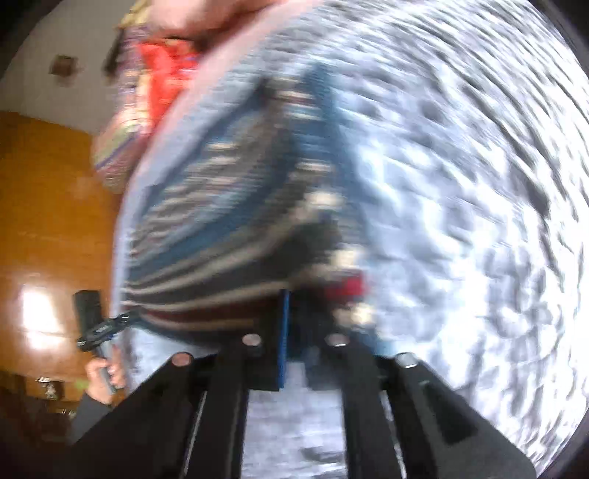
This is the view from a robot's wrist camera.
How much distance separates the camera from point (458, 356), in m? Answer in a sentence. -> The camera is separated from point (458, 356) by 0.088m.
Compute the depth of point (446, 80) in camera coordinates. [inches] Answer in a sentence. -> Point (446, 80) is at a depth of 4.0in.
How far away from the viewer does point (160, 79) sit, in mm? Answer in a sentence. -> Seen from the camera, point (160, 79) lies at a depth of 474mm.
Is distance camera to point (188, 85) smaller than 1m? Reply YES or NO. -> YES
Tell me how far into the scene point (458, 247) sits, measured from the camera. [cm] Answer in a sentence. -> In this image, the depth of point (458, 247) is roughly 9.7cm.
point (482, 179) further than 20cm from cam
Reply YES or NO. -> NO
